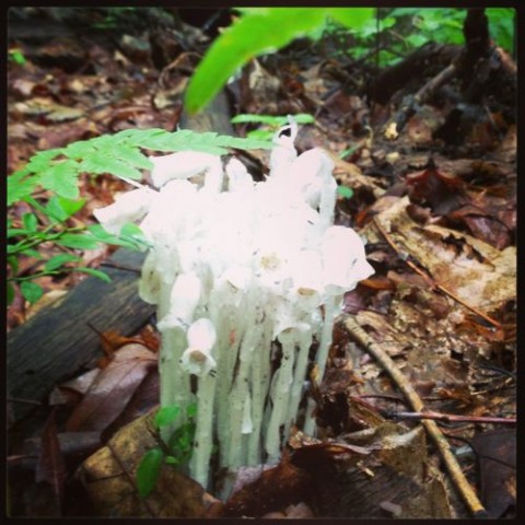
Query: How far should the jaws open to grab the decaying wood log at (83, 306)?
A) 8 cm
B) 12 cm
C) 5 cm
D) 3 cm
Result: C
Query: Checking: how far is the decaying wood log at (83, 306) from my camera right now?
A) 66 cm
B) 144 cm
C) 14 cm
D) 30 cm
Result: A
Query: distance camera the white translucent stem at (242, 391)
A) 49 cm
B) 23 cm
Result: A
Query: The green leaf at (246, 47) and the thin stick on ground at (419, 408): which is further from the camera?
A) the green leaf
B) the thin stick on ground
Result: B
